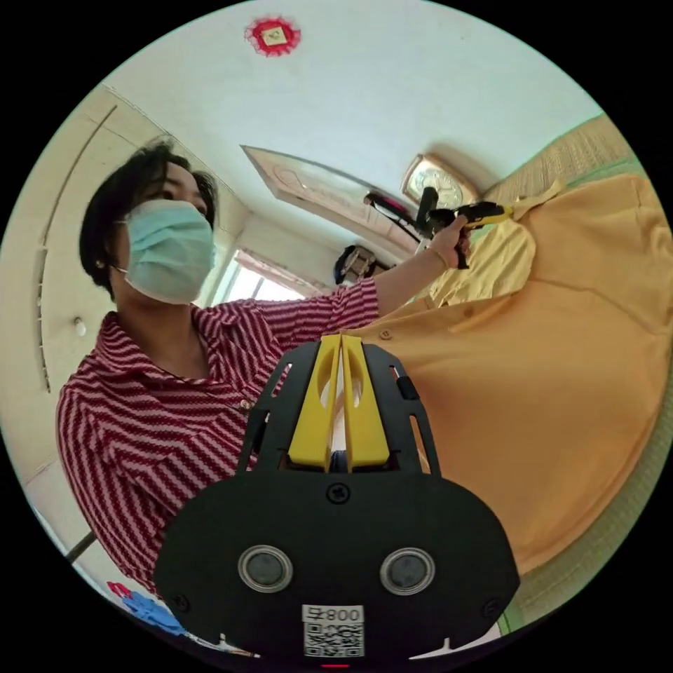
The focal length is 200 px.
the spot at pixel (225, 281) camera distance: 372.8 cm
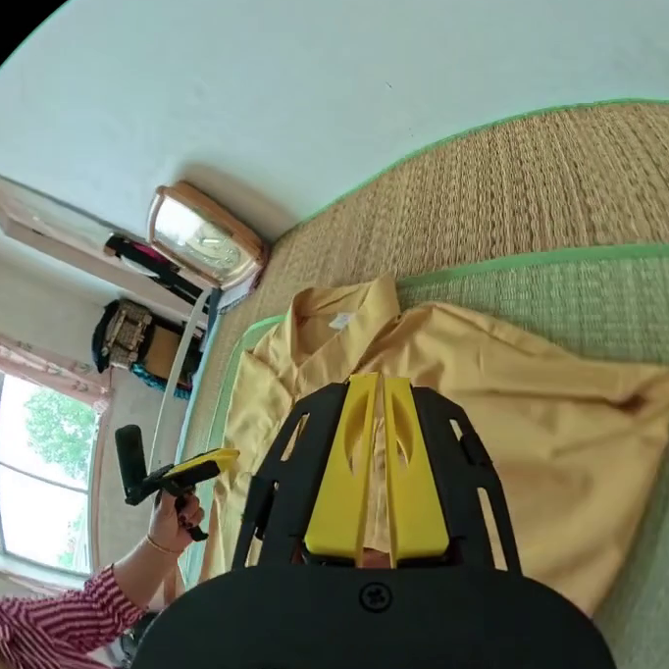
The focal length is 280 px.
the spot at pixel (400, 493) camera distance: 6.4 cm
